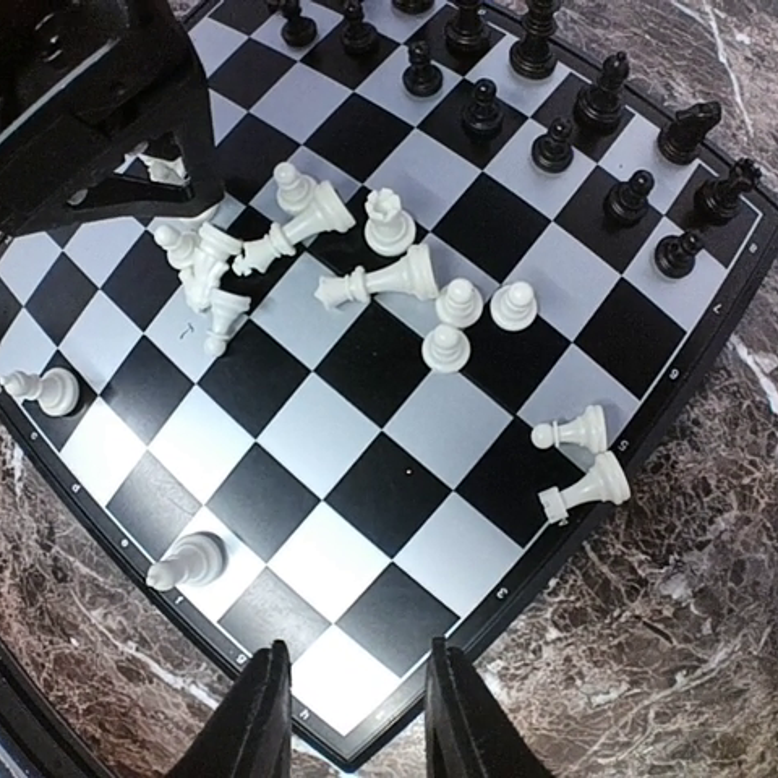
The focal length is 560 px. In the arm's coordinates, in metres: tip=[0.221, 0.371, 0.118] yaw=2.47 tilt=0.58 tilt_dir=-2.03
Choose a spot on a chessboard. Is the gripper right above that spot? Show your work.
Chessboard: pixel (365, 482)
Where the gripper would land: (395, 574)
Error right in the image ≈ -0.011 m
Error up in the image ≈ 0.031 m
Image right, in the arm's axes = (cos(yaw), sin(yaw)) = (cos(2.47), sin(2.47)) = (-0.783, 0.622)
Image up, in the arm's axes = (-sin(yaw), cos(yaw)) = (-0.622, -0.783)
Move = error right * image right + error up * image up = -0.011 * (-0.783, 0.622) + 0.031 * (-0.622, -0.783) = (-0.011, -0.031) m
New position = tip + move = (0.221, 0.371) + (-0.011, -0.031) = (0.210, 0.340) m
Length of the move = sqrt((-0.011)^2 + (-0.031)^2) = 0.033 m
Lined up (within 0.02 m)? 0.033 >= 0.02, so no
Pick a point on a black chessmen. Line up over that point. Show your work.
Black chessmen: pixel (683, 136)
Where the gripper would land: (395, 574)
Error right in the image ≈ 0.111 m
Error up in the image ≈ 0.152 m
Image right, in the arm's axes = (cos(yaw), sin(yaw)) = (cos(2.47), sin(2.47)) = (-0.783, 0.622)
Image up, in the arm's axes = (-sin(yaw), cos(yaw)) = (-0.622, -0.783)
Move = error right * image right + error up * image up = 0.111 * (-0.783, 0.622) + 0.152 * (-0.622, -0.783) = (-0.181, -0.050) m
New position = tip + move = (0.221, 0.371) + (-0.181, -0.050) = (0.040, 0.321) m
Length of the move = sqrt((-0.181)^2 + (-0.050)^2) = 0.188 m
Lined up to begin with (within 0.02 m)? 0.188 >= 0.02, so no
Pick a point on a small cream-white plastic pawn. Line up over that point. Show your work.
Small cream-white plastic pawn: pixel (196, 559)
Where the gripper would land: (395, 574)
Error right in the image ≈ -0.068 m
Error up in the image ≈ 0.003 m
Image right, in the arm's axes = (cos(yaw), sin(yaw)) = (cos(2.47), sin(2.47)) = (-0.783, 0.622)
Image up, in the arm's axes = (-sin(yaw), cos(yaw)) = (-0.622, -0.783)
Move = error right * image right + error up * image up = -0.068 * (-0.783, 0.622) + 0.003 * (-0.622, -0.783) = (0.051, -0.045) m
New position = tip + move = (0.221, 0.371) + (0.051, -0.045) = (0.272, 0.326) m
Length of the move = sqrt(0.051^2 + (-0.045)^2) = 0.068 m
Lined up to begin with (within 0.02 m)? 0.068 >= 0.02, so no
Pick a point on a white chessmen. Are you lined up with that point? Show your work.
White chessmen: pixel (391, 226)
Where the gripper would land: (395, 574)
Error right in the image ≈ 0.000 m
Error up in the image ≈ 0.115 m
Image right, in the arm's axes = (cos(yaw), sin(yaw)) = (cos(2.47), sin(2.47)) = (-0.783, 0.622)
Image up, in the arm's axes = (-sin(yaw), cos(yaw)) = (-0.622, -0.783)
Move = error right * image right + error up * image up = 0.000 * (-0.783, 0.622) + 0.115 * (-0.622, -0.783) = (-0.072, -0.090) m
New position = tip + move = (0.221, 0.371) + (-0.072, -0.090) = (0.149, 0.281) m
Length of the move = sqrt((-0.072)^2 + (-0.090)^2) = 0.115 m
Lined up (within 0.02 m)? 0.115 >= 0.02, so no
